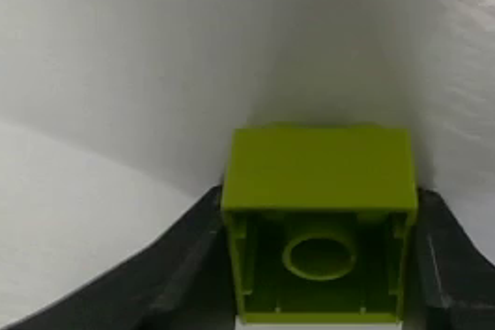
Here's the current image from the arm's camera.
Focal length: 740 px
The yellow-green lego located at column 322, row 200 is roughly 3.2 centimetres across.
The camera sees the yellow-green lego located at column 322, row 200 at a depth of 12.0 centimetres.
